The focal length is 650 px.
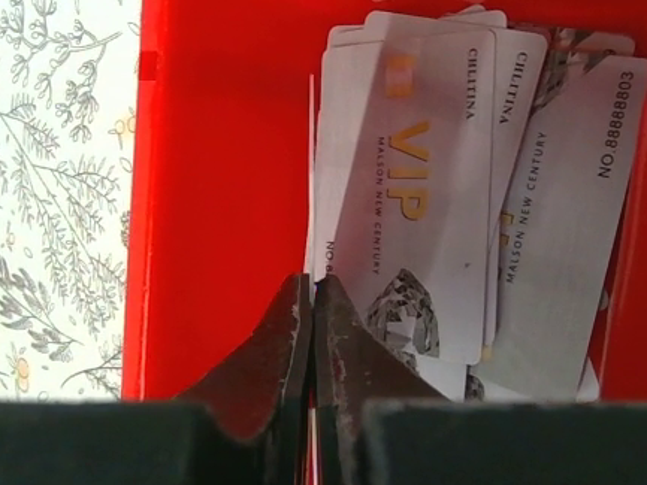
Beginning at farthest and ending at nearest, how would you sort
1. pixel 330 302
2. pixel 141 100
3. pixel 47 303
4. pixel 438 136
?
1. pixel 47 303
2. pixel 438 136
3. pixel 141 100
4. pixel 330 302

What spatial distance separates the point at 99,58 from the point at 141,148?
15.4 centimetres

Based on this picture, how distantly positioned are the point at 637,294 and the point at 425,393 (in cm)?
3.7

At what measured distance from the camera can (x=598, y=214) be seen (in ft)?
0.499

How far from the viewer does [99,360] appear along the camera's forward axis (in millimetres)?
298

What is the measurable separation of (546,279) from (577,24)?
0.204ft

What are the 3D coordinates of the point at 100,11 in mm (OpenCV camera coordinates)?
(-99, -102, 279)

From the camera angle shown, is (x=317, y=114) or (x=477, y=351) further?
(x=317, y=114)

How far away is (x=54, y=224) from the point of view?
12.20 inches

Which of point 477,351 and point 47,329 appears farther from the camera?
point 47,329

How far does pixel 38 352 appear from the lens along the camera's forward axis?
0.327 m

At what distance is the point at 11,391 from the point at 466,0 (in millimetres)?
308

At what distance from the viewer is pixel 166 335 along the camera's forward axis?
0.528 feet

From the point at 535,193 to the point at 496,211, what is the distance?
1.1 cm

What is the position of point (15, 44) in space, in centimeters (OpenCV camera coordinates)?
(-15.6, -10.1, 31.9)

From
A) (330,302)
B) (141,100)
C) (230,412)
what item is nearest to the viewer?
(230,412)

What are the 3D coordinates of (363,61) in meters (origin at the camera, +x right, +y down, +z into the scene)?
(0.011, -0.052, 0.182)

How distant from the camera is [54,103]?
0.303 meters

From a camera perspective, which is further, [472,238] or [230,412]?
[472,238]

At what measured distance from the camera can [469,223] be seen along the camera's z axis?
168mm

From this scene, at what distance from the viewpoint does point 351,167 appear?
0.186 m

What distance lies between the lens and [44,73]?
0.306 meters

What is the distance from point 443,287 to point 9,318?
0.259m
